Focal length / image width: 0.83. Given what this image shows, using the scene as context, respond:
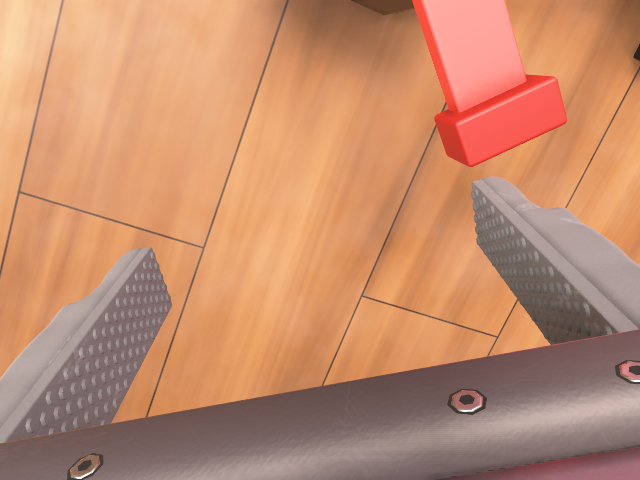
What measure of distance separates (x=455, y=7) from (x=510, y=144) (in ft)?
0.20

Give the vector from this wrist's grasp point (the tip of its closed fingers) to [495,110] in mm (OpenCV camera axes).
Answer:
(76, -57, 40)

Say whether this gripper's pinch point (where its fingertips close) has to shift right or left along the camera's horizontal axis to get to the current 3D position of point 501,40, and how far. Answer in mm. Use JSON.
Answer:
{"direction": "right", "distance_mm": 80}

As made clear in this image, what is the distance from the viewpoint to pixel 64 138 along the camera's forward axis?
0.33 metres

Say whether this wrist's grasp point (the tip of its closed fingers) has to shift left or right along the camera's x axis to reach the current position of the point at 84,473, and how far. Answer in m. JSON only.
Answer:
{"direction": "left", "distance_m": 0.029}

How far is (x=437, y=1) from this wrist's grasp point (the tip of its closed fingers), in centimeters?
11.7

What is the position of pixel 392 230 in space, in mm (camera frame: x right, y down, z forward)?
(52, -7, 381)

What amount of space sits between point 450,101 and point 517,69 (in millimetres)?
31

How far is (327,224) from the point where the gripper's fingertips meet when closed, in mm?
187

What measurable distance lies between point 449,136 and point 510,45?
0.04 meters

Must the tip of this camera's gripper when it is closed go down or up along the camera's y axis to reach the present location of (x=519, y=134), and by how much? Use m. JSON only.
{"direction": "up", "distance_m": 0.048}

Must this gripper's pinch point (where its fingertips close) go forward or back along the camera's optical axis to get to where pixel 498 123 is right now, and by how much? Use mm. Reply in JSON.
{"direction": "forward", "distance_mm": 42}

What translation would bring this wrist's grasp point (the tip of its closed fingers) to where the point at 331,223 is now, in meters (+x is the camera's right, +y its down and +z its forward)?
(0.010, -0.014, 0.187)

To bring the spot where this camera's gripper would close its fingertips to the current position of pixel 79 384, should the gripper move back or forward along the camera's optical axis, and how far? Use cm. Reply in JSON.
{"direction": "back", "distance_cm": 6.0}

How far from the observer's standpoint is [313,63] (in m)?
0.34

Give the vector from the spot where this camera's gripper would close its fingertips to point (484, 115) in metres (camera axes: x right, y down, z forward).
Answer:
(0.072, -0.055, 0.040)

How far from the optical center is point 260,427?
70mm

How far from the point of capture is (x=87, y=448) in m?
0.07

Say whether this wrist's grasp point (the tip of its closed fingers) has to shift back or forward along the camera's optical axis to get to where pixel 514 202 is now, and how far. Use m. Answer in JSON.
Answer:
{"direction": "back", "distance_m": 0.035}

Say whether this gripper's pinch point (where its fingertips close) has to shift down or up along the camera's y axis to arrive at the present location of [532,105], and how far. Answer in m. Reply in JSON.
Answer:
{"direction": "up", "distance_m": 0.060}
